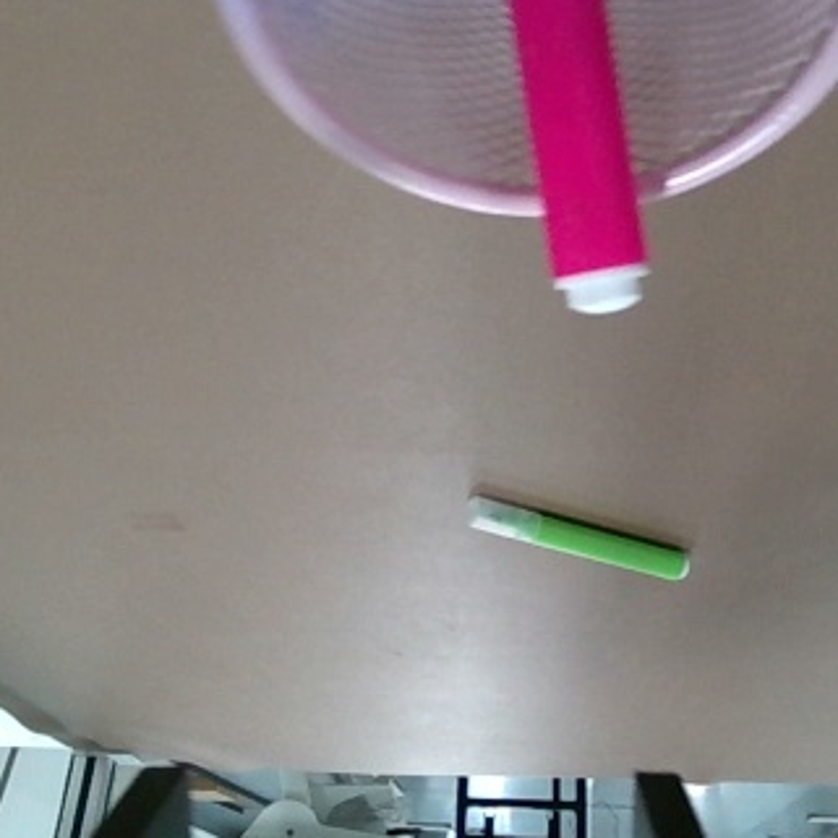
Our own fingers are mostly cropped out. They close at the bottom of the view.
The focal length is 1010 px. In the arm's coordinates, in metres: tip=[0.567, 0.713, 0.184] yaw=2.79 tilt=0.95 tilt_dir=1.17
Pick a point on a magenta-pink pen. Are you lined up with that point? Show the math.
Magenta-pink pen: pixel (570, 79)
Going straight down, the gripper lands at: (481, 38)
Error right in the picture ≈ 0.019 m
Error up in the picture ≈ 0.069 m (as if seen from straight overhead; perspective puts the point's pixel below the landing spot)
Picture right, in the arm's axes = (cos(yaw), sin(yaw)) = (cos(2.79), sin(2.79)) = (-0.939, 0.344)
Picture up, in the arm's axes = (-sin(yaw), cos(yaw)) = (-0.344, -0.939)
Move = error right × picture right + error up × picture up = 0.019 × (-0.939, 0.344) + 0.069 × (-0.344, -0.939) = (-0.042, -0.058) m
New position = tip + move = (0.567, 0.713) + (-0.042, -0.058) = (0.525, 0.655) m
Length of the move = √((-0.042)² + (-0.058)²) = 0.072 m
Lined up (within 0.02 m)? 0.072 ≥ 0.02, so no
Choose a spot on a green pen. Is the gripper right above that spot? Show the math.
Green pen: pixel (570, 536)
Going straight down, the gripper lands at: (481, 38)
Error right in the picture ≈ 0.044 m
Error up in the picture ≈ -0.297 m
Picture right, in the arm's axes = (cos(yaw), sin(yaw)) = (cos(2.79), sin(2.79)) = (-0.939, 0.344)
Picture up, in the arm's axes = (-sin(yaw), cos(yaw)) = (-0.344, -0.939)
Move = error right × picture right + error up × picture up = 0.044 × (-0.939, 0.344) + (-0.297) × (-0.344, -0.939) = (0.061, 0.294) m
New position = tip + move = (0.567, 0.713) + (0.061, 0.294) = (0.628, 1.007) m
Length of the move = √(0.061² + 0.294²) = 0.300 m
Lined up (within 0.02 m)? 0.300 ≥ 0.02, so no
